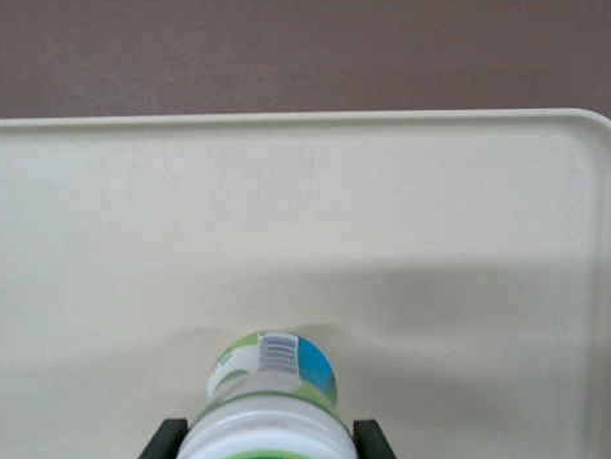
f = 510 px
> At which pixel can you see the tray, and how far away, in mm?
(51,250), 239 millimeters
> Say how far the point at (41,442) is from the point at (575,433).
Around 270 millimeters.
